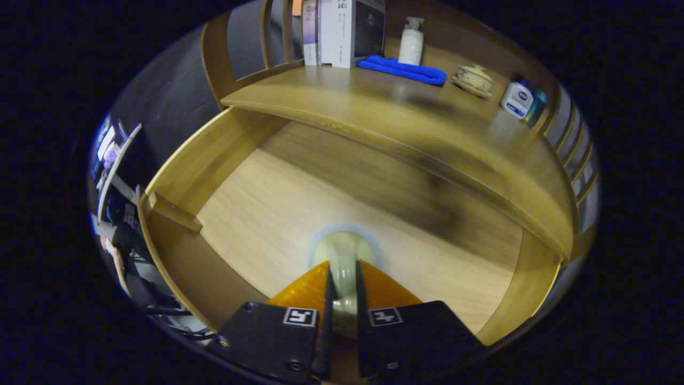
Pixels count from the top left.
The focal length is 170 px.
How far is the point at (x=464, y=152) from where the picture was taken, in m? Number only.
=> 0.095
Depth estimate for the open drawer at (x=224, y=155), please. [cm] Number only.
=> 20.4
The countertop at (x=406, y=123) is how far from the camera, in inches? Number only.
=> 4.2
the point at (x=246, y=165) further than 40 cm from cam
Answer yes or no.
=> No.
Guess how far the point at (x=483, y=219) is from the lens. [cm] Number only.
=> 19.0
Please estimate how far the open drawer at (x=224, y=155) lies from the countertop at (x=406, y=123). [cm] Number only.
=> 24.7
